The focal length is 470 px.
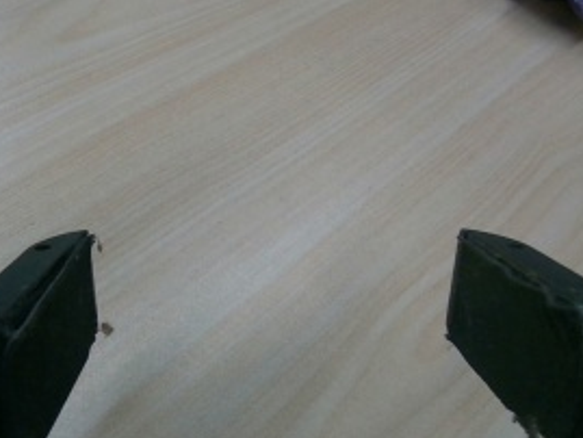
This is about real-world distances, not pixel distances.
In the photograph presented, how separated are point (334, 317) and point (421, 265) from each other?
35mm

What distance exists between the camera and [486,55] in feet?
0.730

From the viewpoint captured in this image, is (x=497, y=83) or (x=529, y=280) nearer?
(x=529, y=280)

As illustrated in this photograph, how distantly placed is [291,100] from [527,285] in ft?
0.424

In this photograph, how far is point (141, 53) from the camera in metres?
0.186

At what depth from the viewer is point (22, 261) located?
7.7 cm

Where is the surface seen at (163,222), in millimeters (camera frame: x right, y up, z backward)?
(-40, -1, -145)

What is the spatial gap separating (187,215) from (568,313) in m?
0.107

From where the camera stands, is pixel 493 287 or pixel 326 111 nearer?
pixel 493 287

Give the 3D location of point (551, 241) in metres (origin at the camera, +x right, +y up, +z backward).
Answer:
(0.086, -0.008, -0.168)

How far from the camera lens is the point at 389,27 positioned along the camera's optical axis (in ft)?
0.732

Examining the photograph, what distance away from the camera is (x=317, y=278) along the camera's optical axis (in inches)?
5.67

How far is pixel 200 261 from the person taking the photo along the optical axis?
0.140m

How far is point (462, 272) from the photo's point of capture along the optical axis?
0.089 meters

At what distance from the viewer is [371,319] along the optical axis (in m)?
0.140

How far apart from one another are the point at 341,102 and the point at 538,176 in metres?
0.078

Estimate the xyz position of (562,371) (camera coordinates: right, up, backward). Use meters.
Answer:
(0.037, -0.021, -0.069)

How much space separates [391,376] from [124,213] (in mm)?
92

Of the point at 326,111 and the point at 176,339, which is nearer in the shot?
the point at 176,339

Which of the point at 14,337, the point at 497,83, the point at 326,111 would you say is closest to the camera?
the point at 14,337

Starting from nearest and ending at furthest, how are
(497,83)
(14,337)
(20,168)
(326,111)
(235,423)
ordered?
(14,337), (235,423), (20,168), (326,111), (497,83)

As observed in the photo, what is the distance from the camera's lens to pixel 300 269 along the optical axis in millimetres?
144

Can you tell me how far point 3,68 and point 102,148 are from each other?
0.190 ft
